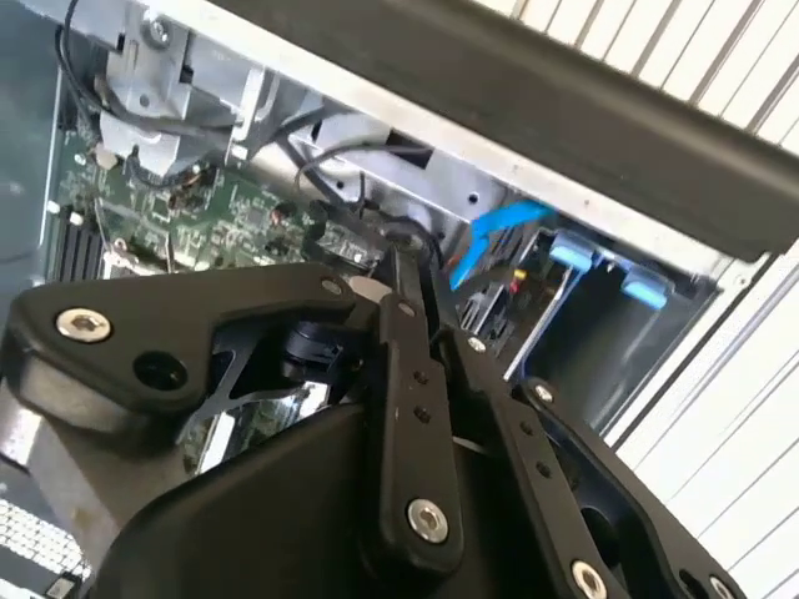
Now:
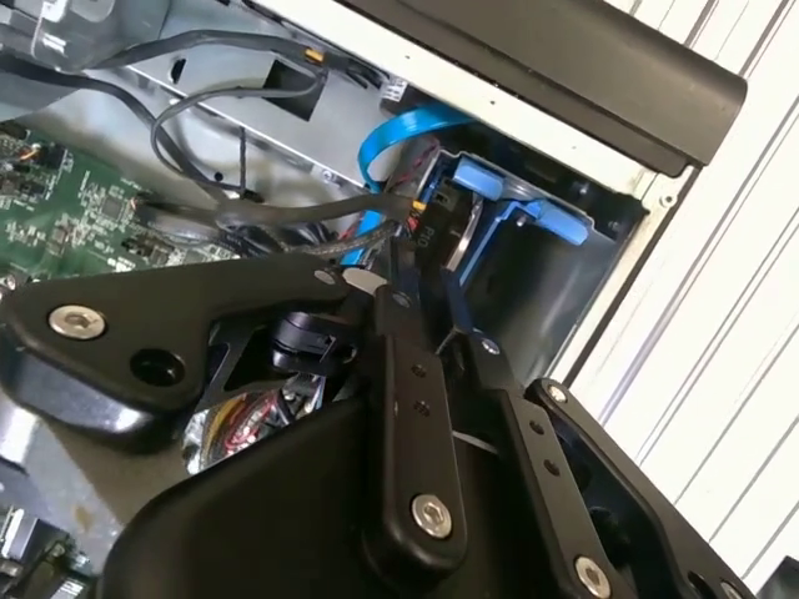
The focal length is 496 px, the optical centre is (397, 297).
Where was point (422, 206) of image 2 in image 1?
[523, 274]
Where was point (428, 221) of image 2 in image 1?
[527, 287]
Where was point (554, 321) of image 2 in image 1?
[637, 353]
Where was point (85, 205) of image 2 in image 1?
[235, 213]
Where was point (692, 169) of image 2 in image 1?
[768, 255]
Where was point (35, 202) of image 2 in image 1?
[197, 212]
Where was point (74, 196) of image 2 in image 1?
[226, 206]
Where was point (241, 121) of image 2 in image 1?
[365, 168]
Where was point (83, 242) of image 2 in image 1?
[234, 243]
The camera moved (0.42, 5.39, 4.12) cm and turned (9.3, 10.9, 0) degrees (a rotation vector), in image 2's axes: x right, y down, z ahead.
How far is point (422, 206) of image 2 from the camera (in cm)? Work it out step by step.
In image 1: (523, 274)
Lens distortion: small
Corrected for the turn = (523, 274) rotated by (-9.3, -10.9, 0) degrees = (426, 355)
Disparity in y = 355 - 206 = 149 px
Pixels from centre = 355 - 297 = 58 px
Depth = (focal length · move down - pixels from centre · move ahead) / disparity = (496 · 5.39 - 58 · 4.12) / 149 = (2673.44 - 238.96) / 149 = 2434.48 / 149 = 16.3 cm
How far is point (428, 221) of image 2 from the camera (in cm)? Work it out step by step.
In image 1: (527, 287)
Lens distortion: small
Corrected for the turn = (527, 287) rotated by (-9.3, -10.9, 0) degrees = (430, 367)
Disparity in y = 367 - 221 = 146 px
Pixels from centre = 367 - 297 = 70 px
Depth = (focal length · move down - pixels from centre · move ahead) / disparity = (496 · 5.39 - 70 · 4.12) / 146 = (2673.44 - 288.4) / 146 = 2385.04 / 146 = 16.3 cm
